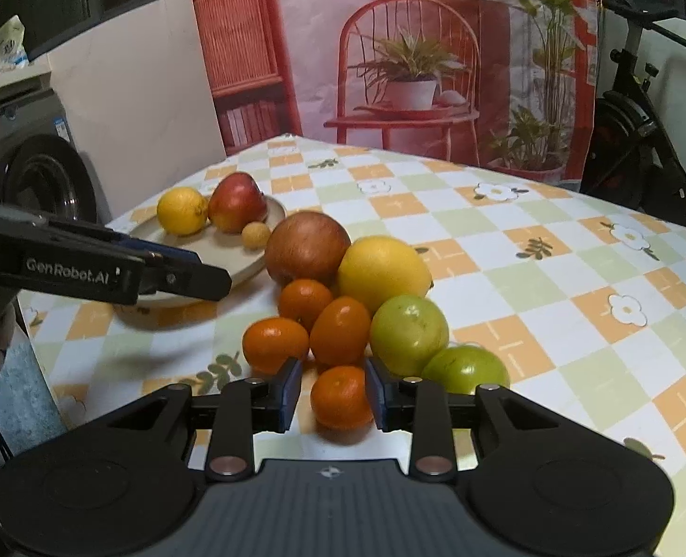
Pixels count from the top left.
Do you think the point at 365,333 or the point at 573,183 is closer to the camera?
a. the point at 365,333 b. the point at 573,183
a. the point at 365,333
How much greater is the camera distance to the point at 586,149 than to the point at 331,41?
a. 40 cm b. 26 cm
b. 26 cm
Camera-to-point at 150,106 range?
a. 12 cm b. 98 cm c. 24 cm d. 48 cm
b. 98 cm
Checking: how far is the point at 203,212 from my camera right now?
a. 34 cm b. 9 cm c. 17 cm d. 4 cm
a. 34 cm
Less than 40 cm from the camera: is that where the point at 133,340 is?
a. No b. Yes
b. Yes
